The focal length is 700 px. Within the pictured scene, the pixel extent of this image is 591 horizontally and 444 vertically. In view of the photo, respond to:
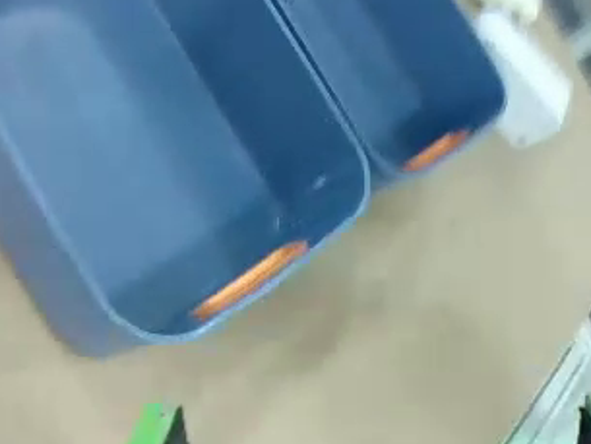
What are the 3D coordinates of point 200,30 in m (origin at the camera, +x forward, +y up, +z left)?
(0.469, 0.131, 0.067)

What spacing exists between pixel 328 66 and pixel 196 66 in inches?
5.12

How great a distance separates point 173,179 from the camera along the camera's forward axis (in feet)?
1.484

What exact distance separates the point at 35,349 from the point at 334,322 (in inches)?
8.54

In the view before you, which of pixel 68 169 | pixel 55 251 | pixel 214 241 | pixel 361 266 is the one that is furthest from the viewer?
pixel 361 266

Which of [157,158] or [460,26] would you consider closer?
[157,158]

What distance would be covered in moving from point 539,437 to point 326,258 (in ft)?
1.528

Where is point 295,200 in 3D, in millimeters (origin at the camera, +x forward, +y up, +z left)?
(483, 15, 0)

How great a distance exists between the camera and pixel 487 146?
0.689m

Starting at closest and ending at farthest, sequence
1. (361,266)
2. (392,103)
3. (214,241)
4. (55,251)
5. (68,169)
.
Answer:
(55,251) → (68,169) → (214,241) → (361,266) → (392,103)

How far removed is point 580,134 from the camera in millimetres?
830

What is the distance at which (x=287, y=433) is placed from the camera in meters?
0.449

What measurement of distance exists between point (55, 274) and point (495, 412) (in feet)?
1.323

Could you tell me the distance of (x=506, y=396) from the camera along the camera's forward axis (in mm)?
590

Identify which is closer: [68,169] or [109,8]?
[68,169]

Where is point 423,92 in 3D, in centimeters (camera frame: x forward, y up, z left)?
(61.1, 11.6, -11.2)

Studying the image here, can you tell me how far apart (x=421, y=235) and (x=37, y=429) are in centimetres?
35.4

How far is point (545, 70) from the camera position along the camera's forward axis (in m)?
0.675

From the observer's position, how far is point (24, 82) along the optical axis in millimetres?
408

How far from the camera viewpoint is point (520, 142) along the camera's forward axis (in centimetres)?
71.8

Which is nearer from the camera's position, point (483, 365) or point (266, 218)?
point (266, 218)

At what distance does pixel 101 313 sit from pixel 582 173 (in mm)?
659

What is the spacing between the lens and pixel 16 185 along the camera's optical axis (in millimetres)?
309
